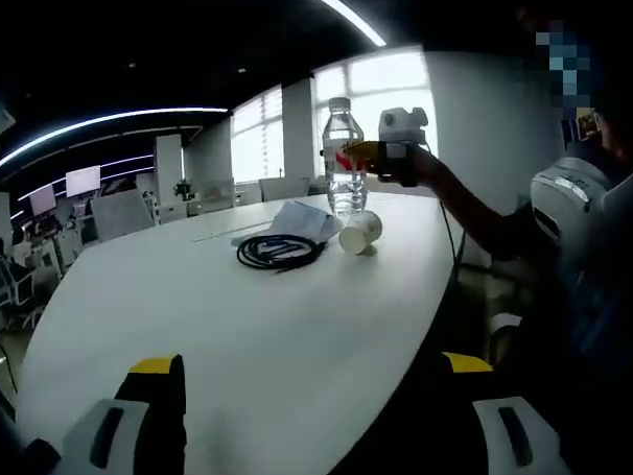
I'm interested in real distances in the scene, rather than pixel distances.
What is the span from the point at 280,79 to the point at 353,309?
458.8cm

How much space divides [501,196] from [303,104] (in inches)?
127.49

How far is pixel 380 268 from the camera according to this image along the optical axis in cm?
32.9

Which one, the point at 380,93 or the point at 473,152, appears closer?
the point at 473,152

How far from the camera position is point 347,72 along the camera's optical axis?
2.585 metres

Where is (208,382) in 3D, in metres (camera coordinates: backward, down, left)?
(-0.129, 0.112, 0.085)

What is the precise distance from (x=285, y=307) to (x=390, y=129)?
0.336 metres

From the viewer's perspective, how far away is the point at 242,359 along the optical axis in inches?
6.24

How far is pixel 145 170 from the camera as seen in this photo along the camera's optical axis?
5.298 meters

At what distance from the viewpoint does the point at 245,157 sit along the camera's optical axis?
15.836ft

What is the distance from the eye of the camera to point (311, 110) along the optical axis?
320.3 centimetres

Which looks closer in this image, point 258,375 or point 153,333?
point 258,375

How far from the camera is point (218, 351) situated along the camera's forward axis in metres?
0.166

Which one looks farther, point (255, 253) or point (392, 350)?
point (255, 253)

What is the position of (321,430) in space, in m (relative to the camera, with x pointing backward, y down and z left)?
(-0.097, 0.118, -0.003)

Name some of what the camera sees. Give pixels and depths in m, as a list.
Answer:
- smooth white oval table [247,345]: 0.178 m
- white paper cup [360,233]: 0.386 m

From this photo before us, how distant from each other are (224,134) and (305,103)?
2773mm

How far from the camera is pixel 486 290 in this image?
148.1 cm
